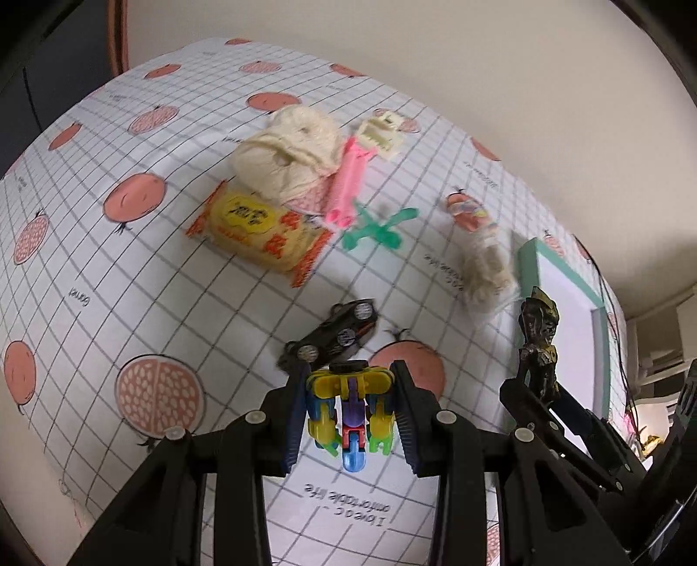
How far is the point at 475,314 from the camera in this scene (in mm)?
222

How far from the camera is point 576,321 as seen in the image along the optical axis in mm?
292

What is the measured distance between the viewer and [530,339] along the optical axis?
0.493 feet

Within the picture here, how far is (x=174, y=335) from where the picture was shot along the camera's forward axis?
0.514 feet

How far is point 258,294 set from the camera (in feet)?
0.606

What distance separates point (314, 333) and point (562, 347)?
31.7 centimetres

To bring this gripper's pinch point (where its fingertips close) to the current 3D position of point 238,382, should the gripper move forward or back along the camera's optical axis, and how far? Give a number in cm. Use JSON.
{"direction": "forward", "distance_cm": 2.9}

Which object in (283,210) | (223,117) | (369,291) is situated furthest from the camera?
(223,117)

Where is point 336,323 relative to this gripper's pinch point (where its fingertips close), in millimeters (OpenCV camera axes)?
(-6, -20, 33)

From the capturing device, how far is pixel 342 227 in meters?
0.224

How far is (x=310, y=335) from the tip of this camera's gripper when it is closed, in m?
0.039

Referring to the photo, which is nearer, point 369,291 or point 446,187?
point 369,291

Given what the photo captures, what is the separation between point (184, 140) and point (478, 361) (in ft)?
1.235

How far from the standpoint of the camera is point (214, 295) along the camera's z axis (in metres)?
0.175

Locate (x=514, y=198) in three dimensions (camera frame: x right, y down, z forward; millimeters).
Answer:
(269, -163, 346)

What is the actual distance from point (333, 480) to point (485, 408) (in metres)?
0.145

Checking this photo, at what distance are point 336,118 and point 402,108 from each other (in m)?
0.144

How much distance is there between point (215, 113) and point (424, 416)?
364 mm

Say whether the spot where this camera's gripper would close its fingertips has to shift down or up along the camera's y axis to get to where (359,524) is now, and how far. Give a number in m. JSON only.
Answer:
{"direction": "down", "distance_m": 0.128}

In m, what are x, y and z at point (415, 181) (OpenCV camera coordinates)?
(0.079, -0.135, 0.279)

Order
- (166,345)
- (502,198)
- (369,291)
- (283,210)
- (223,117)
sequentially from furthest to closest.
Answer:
(502,198) → (223,117) → (369,291) → (283,210) → (166,345)

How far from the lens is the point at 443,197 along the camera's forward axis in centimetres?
28.3

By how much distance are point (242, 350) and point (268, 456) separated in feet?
0.383

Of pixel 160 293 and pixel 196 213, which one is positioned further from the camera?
pixel 196 213

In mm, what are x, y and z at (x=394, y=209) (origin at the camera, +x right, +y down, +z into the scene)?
(47, -90, 252)

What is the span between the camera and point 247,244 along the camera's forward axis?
6.80 inches

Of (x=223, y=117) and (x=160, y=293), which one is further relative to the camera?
(x=223, y=117)
